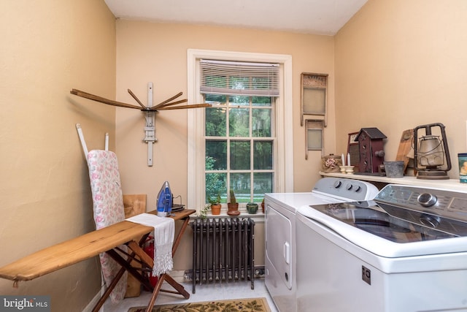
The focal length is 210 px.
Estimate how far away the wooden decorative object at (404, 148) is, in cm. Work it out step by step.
Endpoints: (413, 129), (403, 171)
Actual size ≈ 32.7 cm
Size in pixels = sqrt((413 - 403)^2 + (171 - 129)^2) = 43 px
Depth = focal length * actual size / size in pixels = 210 * 32.7 / 43 = 159.7 cm
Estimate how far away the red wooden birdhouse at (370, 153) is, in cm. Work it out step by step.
Endpoints: (373, 127), (367, 174)
Actual size ≈ 41.2 cm
Size in pixels = sqrt((373 - 367)^2 + (174 - 127)^2) = 47 px
Depth = focal length * actual size / size in pixels = 210 * 41.2 / 47 = 184.1 cm
